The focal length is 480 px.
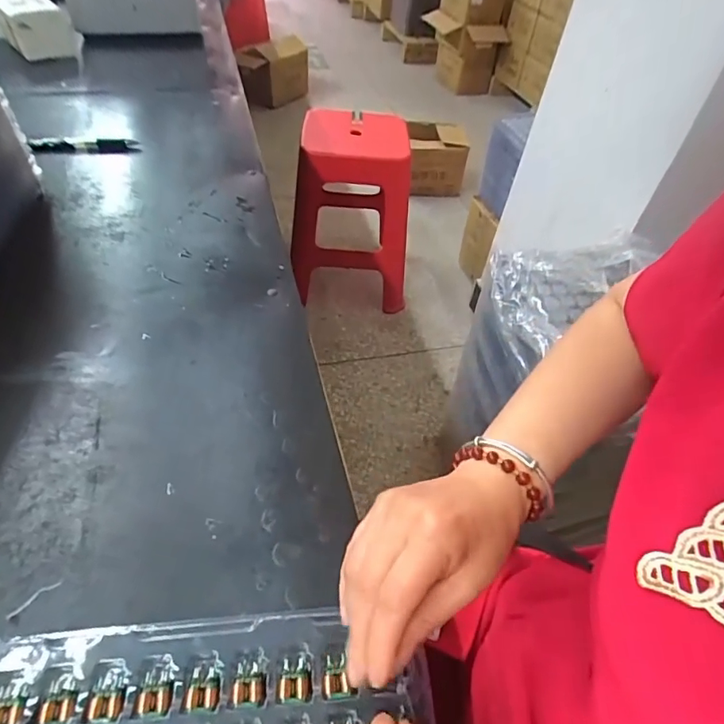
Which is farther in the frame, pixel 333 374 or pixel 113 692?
pixel 333 374

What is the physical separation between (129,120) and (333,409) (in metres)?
0.760

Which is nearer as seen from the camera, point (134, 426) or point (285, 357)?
point (134, 426)

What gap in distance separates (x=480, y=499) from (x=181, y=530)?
0.196 meters

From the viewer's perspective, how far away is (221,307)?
471 millimetres

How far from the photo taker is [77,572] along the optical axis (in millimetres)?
301

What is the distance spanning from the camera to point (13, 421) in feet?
1.203

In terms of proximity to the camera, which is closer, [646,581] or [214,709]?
[646,581]

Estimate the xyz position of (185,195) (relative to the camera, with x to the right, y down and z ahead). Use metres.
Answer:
(-0.219, -0.206, 0.600)

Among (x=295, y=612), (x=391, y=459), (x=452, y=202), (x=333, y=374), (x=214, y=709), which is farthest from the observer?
(x=452, y=202)

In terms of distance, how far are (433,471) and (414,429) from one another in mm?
123

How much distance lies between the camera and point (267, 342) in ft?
1.444

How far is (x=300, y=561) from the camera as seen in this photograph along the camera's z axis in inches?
12.00

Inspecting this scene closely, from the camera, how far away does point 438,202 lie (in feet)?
6.639

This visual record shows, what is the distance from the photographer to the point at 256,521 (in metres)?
0.323

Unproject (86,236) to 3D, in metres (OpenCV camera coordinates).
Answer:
(-0.305, -0.138, 0.535)

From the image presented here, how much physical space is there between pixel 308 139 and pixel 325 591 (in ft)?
3.938

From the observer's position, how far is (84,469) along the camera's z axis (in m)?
0.346

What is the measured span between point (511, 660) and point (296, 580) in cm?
14.1

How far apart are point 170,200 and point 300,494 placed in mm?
428

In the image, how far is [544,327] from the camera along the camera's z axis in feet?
2.211

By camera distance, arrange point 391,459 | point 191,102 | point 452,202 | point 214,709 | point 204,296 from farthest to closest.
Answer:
point 452,202 > point 391,459 > point 191,102 > point 204,296 > point 214,709

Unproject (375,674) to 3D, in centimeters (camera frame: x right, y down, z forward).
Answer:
(0.7, 15.0, 23.2)
